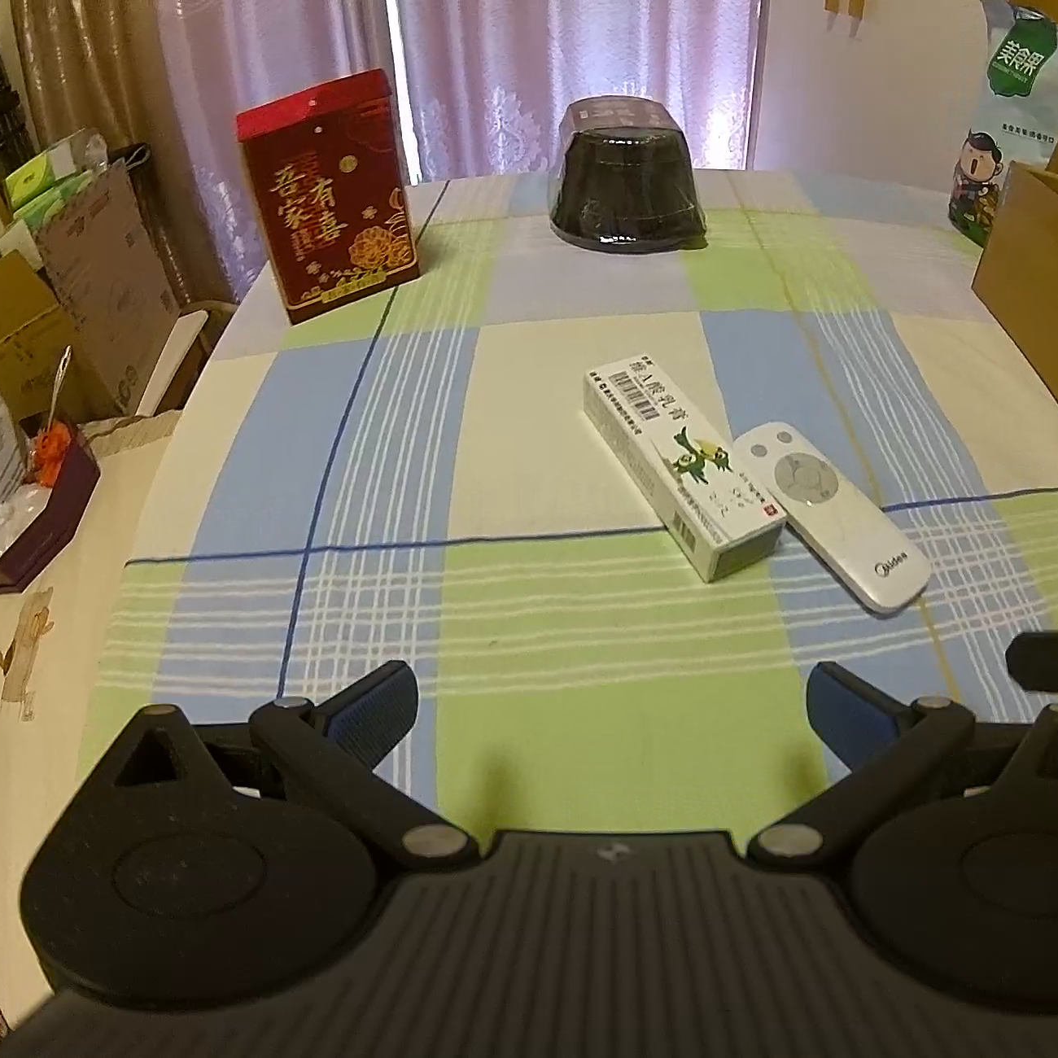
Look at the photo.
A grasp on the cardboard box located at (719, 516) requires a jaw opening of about 4.5 centimetres.
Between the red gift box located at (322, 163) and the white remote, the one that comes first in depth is the white remote.
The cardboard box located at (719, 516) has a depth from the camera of 25.3 centimetres.
